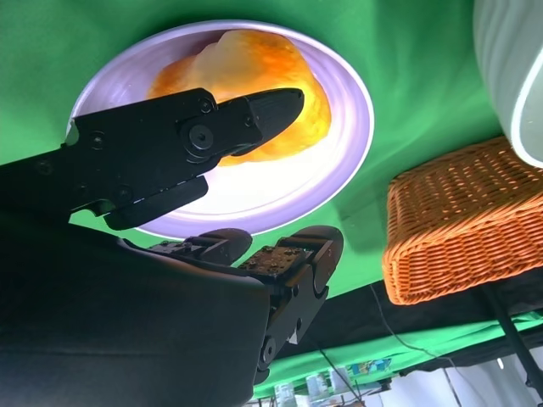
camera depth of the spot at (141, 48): 5.7in
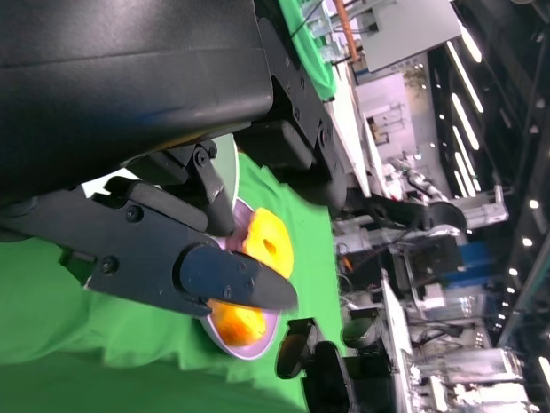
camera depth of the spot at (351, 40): 42.7in
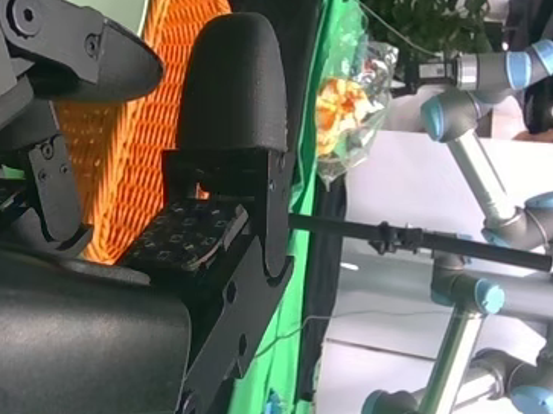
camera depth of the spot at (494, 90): 49.6in
